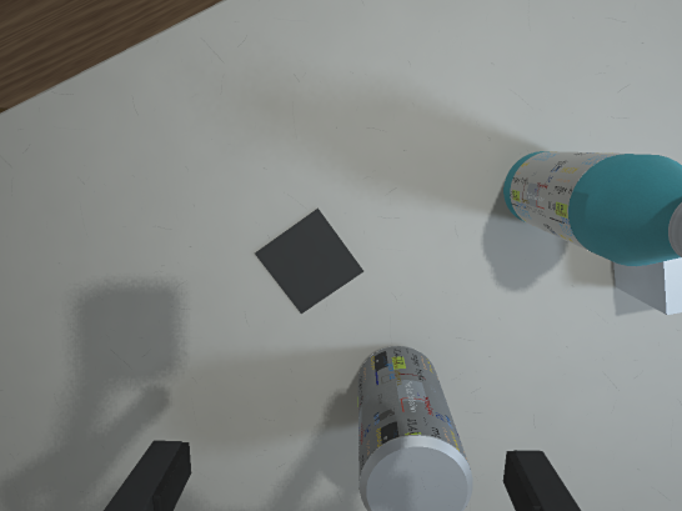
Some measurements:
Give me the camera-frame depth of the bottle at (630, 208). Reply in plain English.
The bottle at (630, 208) has a depth from the camera of 19.3 centimeters.
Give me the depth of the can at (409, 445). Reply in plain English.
The can at (409, 445) has a depth from the camera of 25.0 centimeters.
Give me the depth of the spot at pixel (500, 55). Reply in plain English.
The spot at pixel (500, 55) has a depth from the camera of 31.0 centimeters.
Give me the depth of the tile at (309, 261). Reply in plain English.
The tile at (309, 261) has a depth from the camera of 35.0 centimeters.
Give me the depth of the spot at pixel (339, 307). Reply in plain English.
The spot at pixel (339, 307) has a depth from the camera of 36.1 centimeters.
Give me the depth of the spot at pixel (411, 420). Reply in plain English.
The spot at pixel (411, 420) has a depth from the camera of 26.6 centimeters.
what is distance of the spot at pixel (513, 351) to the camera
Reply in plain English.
Seen from the camera, the spot at pixel (513, 351) lies at a depth of 36.5 centimeters.
